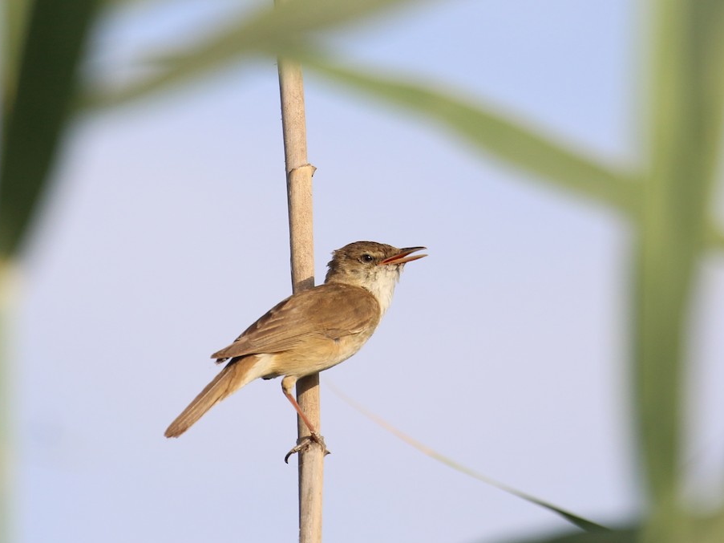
[INFO] physical length of the bird @ x=308, y=327: 123 mm
